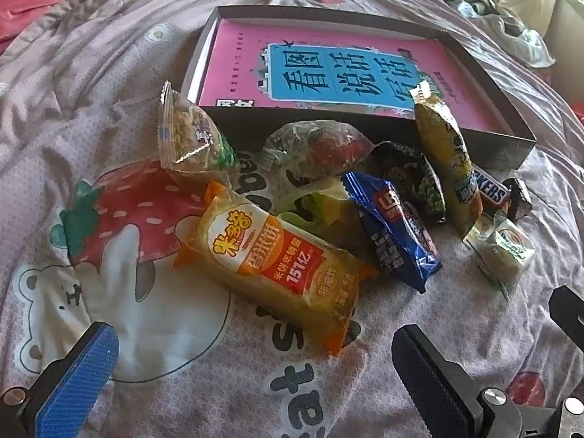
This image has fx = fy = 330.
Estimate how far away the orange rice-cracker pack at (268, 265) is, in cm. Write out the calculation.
Physical span: about 8.8 cm
Opposite edges: (196, 226), (352, 310)
Apparent span = sqrt((352 - 196)^2 + (310 - 226)^2) = 177 px
Distance from the camera = focal length * physical span / apparent span = 330 * 8.8 / 177 = 16.4 cm
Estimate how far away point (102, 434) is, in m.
0.13
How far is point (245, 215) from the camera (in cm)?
16.6
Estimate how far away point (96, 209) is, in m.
0.19
